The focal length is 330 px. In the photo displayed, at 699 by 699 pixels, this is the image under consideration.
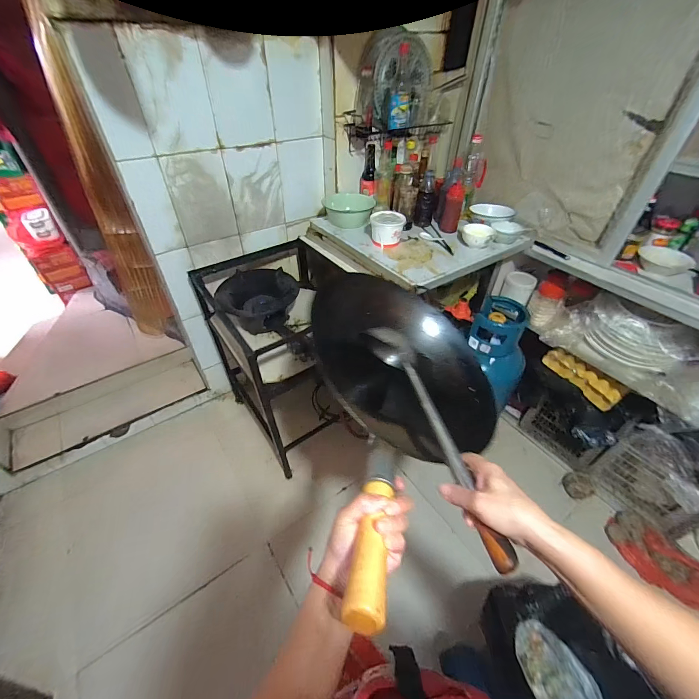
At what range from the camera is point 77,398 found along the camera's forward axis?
1.572 m

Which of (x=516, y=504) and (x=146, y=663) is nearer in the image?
(x=516, y=504)

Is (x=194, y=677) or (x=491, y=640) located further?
(x=194, y=677)

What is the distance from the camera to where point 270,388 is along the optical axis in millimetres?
1040

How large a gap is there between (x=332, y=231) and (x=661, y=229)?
3.901ft

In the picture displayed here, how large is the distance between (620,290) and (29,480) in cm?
234.6

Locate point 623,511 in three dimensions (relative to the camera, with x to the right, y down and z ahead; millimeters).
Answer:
(1133, 670, 1366)

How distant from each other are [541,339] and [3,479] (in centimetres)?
211.6

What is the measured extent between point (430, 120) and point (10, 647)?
7.575 feet

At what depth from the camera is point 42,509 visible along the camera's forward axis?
1310 mm

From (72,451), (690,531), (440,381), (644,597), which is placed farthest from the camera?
(72,451)

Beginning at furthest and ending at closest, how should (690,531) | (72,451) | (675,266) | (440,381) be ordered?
(72,451) → (690,531) → (675,266) → (440,381)

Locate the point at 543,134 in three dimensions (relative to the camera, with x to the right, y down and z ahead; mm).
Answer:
(682, -757, 1164)

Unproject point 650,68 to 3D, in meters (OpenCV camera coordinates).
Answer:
(0.818, -0.765, 0.900)

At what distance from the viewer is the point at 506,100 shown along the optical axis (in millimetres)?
1200

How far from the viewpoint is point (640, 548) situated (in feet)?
4.054

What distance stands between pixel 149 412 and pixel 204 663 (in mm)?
1027

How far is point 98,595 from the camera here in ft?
3.680

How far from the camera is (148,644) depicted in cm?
103.0

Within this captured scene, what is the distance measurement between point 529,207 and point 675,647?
136.7 cm

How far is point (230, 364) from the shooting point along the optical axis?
1506 mm

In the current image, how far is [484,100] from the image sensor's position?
4.155 feet
